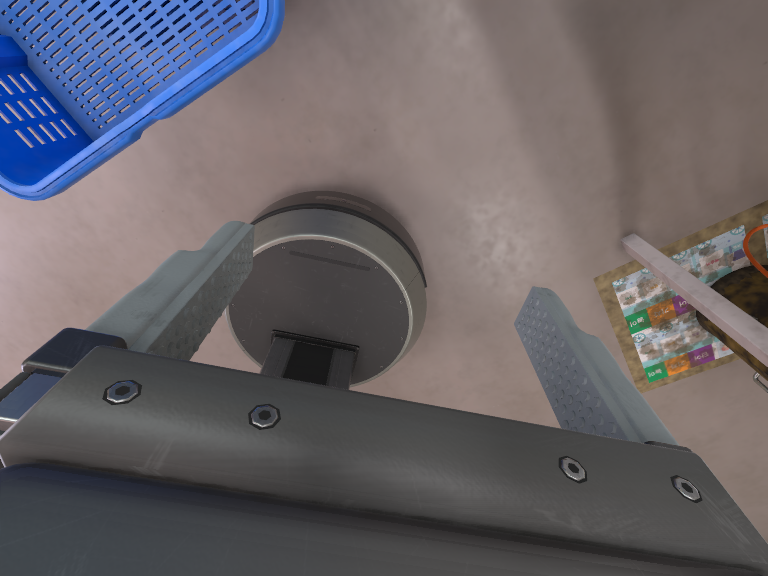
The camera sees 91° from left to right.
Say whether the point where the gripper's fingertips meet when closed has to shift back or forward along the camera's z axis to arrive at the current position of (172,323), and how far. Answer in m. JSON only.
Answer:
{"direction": "back", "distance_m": 0.063}

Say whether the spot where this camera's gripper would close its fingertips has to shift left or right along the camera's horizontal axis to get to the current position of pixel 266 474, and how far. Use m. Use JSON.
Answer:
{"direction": "left", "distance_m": 0.019}

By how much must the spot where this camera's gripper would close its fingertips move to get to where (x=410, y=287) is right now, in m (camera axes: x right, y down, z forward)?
(0.061, 0.003, 0.774)

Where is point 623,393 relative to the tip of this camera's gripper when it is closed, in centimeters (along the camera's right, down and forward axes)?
(6.2, 3.3, -4.9)

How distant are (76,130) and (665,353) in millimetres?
1691

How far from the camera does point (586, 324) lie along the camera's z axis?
49.48 inches

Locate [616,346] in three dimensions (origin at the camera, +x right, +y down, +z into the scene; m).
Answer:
(0.800, 0.201, 1.301)

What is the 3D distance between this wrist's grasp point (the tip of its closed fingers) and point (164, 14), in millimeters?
601

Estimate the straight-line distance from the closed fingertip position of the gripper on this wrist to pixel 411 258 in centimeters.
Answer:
78.9

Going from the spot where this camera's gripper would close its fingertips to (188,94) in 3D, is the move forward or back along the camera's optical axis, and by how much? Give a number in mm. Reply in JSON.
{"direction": "forward", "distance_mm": 271}

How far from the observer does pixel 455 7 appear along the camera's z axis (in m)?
0.832

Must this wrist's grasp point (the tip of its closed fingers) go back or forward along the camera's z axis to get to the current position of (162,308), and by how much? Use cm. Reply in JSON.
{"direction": "back", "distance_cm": 6.2}

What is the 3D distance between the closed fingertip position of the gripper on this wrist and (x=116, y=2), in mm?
716

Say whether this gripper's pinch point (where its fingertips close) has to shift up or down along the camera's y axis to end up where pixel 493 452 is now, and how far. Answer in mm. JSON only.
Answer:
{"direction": "down", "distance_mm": 31}

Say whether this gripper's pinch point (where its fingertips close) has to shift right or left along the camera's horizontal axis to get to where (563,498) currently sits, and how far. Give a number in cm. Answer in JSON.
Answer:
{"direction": "right", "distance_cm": 2.4}

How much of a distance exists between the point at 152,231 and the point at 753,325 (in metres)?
1.465

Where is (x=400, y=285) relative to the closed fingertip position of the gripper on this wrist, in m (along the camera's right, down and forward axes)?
(0.036, -0.002, 0.751)

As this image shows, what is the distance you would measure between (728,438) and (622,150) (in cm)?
135.3

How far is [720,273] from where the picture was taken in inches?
45.19

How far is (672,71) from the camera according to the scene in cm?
88.3
